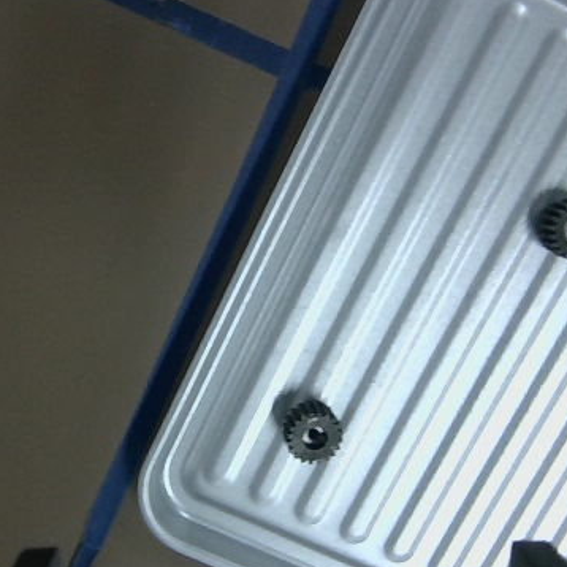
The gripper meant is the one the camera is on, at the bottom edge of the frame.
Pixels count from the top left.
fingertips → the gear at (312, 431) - 122 millimetres
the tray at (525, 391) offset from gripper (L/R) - 103 millimetres right
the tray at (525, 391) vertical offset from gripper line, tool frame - 7 millimetres up
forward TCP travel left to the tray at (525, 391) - 126 millimetres
